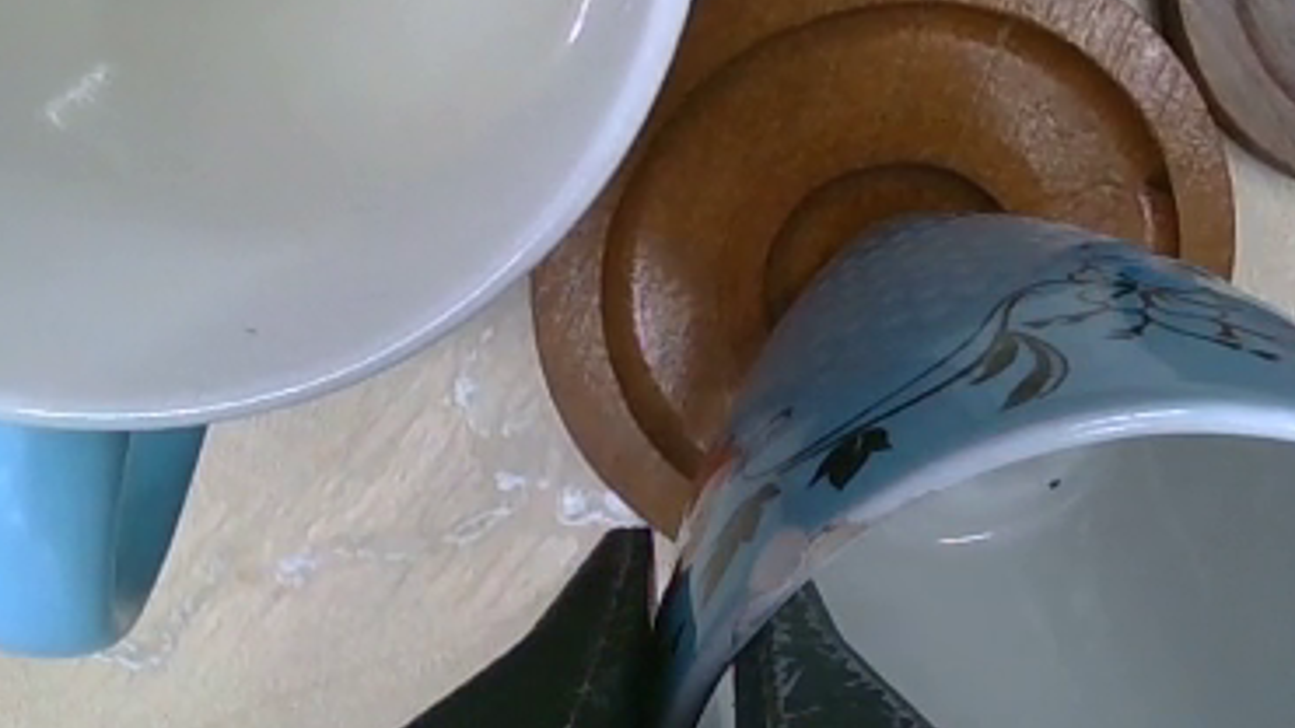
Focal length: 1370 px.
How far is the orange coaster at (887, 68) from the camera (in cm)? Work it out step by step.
Real size: about 10.1 cm
Edge pixels: (536, 320), (1153, 35)
Size in pixels = sqrt((1153 - 536)^2 + (320 - 35)^2) = 680 px
Depth = focal length * real size / size in pixels = 1370 * 10.1 / 680 = 20.3 cm
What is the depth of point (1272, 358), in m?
0.120
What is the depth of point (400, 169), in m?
0.115
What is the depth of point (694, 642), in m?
0.113
